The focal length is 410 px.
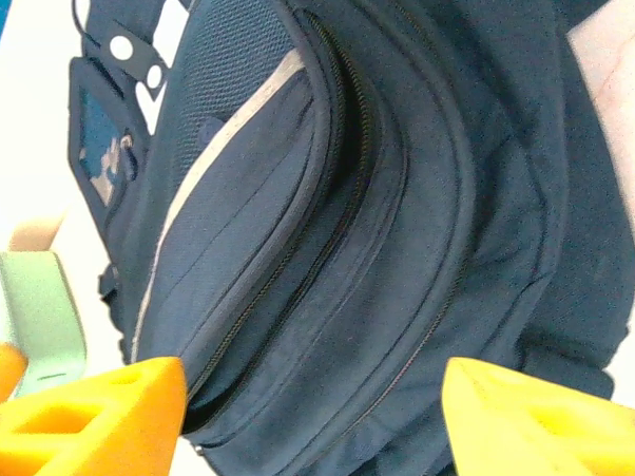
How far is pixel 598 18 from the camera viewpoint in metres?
0.21

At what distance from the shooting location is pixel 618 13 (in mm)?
202

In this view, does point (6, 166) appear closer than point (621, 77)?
No

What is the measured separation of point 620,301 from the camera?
18.8 centimetres

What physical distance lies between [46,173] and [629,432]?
0.70 metres

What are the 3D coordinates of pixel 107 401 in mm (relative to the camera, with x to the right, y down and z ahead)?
(-37, 28, 71)

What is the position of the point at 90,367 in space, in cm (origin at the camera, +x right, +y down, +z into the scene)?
(-31.5, 18.0, 56.3)

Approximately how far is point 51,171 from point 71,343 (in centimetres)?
24.9

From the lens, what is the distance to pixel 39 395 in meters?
0.07

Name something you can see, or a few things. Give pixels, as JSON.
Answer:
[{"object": "backpack", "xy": [374, 222]}]

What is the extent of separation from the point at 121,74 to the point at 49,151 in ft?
1.20

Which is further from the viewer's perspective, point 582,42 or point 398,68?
point 582,42

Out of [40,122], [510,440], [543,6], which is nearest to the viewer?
[510,440]

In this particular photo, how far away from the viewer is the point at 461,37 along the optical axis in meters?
0.17

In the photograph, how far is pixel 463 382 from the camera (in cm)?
8.5

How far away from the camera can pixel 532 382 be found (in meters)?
0.08

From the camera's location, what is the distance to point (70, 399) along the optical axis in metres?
0.07

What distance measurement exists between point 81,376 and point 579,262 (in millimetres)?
619
